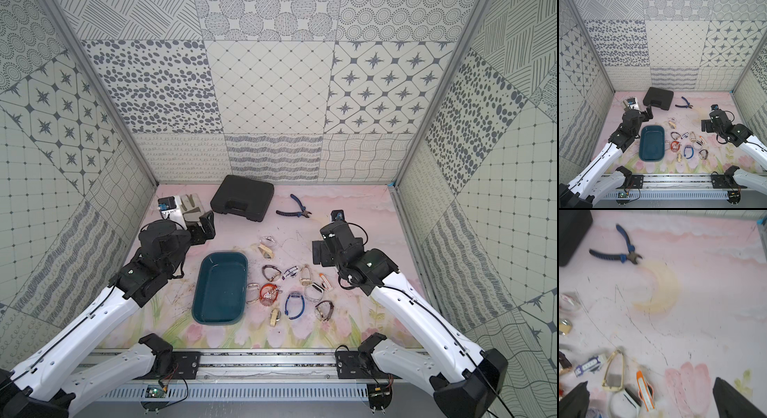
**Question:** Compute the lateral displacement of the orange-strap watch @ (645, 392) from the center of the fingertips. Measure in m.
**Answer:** 0.010 to the left

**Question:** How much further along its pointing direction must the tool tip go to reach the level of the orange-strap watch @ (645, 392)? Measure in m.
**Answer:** 0.102

